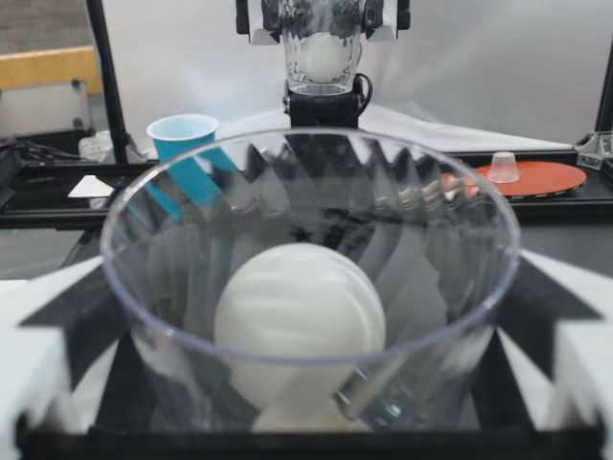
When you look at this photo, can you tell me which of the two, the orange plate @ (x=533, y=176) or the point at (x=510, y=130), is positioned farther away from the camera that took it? The point at (x=510, y=130)
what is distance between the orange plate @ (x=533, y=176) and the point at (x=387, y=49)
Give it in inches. 15.7 inches
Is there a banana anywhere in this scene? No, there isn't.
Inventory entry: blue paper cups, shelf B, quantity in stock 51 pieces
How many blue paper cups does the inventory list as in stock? 51 pieces
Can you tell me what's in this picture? A clear ribbed cup with a white rounded object inside is seen up close, with a similar clear cup held by another gripper behind it, and a blue cup and an orange disc with a small clear cup on it in the background.
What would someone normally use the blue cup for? Holding drinks.
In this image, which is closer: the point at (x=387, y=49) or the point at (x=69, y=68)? The point at (x=387, y=49)
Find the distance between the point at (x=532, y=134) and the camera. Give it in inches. 41.4 inches
